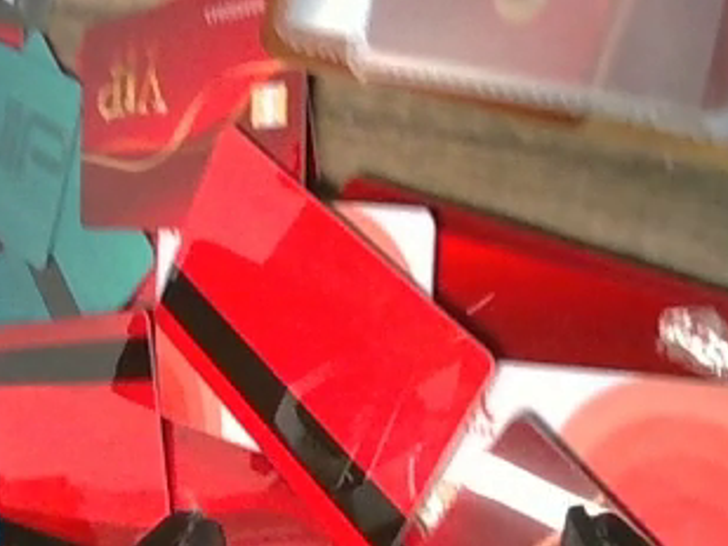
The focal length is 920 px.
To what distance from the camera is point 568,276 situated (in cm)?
15.0

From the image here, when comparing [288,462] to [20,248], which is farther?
[20,248]

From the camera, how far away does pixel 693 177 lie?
13.6 centimetres

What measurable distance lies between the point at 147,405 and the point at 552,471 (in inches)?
4.52

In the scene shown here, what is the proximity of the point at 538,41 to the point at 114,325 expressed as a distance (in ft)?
0.486

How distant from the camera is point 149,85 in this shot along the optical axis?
223 millimetres

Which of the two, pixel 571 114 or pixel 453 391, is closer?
pixel 571 114

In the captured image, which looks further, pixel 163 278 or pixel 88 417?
pixel 88 417

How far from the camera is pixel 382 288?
0.174 metres

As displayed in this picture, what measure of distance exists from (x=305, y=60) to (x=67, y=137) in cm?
12.2

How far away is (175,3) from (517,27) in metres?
0.113

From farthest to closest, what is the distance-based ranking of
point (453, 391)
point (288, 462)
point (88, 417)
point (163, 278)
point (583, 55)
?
point (88, 417) > point (163, 278) > point (288, 462) > point (453, 391) > point (583, 55)

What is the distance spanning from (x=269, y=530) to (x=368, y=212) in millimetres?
75

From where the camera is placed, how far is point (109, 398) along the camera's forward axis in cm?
24.1

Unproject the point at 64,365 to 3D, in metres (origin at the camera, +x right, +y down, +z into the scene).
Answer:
(-0.082, 0.025, 0.255)

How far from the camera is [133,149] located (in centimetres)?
22.9

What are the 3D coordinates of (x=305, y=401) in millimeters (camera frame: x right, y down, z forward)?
(-12, 26, 190)

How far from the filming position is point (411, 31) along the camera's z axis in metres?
0.135

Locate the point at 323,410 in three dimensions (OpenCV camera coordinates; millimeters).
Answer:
(-8, 27, 186)

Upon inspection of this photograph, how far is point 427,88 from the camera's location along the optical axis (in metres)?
0.139

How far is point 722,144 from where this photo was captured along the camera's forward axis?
0.132 metres

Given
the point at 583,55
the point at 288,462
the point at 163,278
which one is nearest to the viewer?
the point at 583,55
